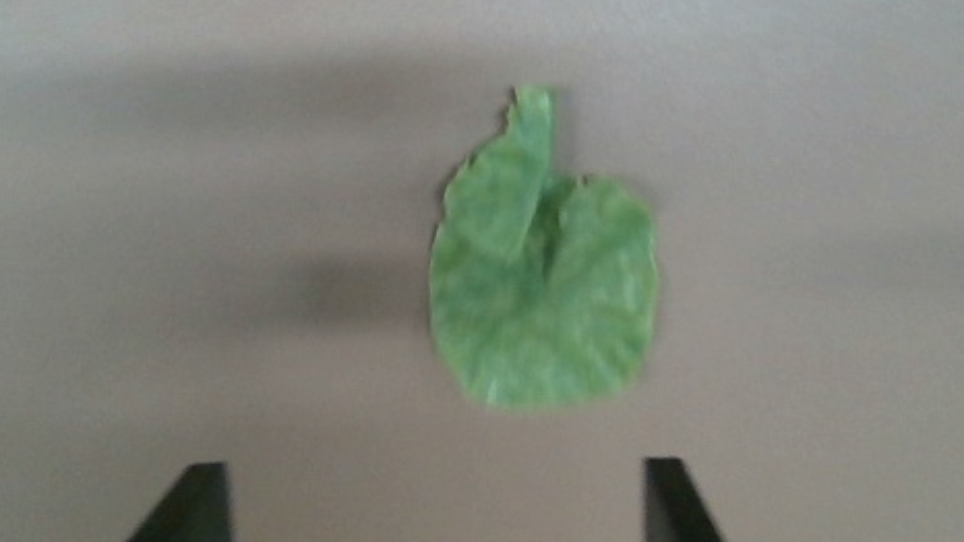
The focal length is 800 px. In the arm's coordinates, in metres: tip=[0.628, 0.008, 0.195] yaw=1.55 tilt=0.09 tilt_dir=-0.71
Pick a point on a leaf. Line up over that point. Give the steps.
Leaf: at (543, 255)
Spot straight below the gripper: (487, 242)
Gap right in the picture ≈ 0.024 m
Gap up in the picture ≈ -0.008 m
Picture right, in the arm's axes = (cos(yaw), sin(yaw)) = (cos(1.55), sin(1.55)) = (0.021, 1.000)
Picture up, in the arm's axes = (-sin(yaw), cos(yaw)) = (-1.000, 0.021)
Move = gap right · picture right + gap up · picture up = 0.024 · (0.021, 1.000) + (-0.008) · (-1.000, 0.021) = (0.009, 0.024) m
Goal = tip + move = (0.628, 0.008) + (0.009, 0.024) = (0.637, 0.032) m
Length of the move = √(0.009² + 0.024²) = 0.026 m
Already lined up (within 0.02 m)? 0.026 ≥ 0.02, so no
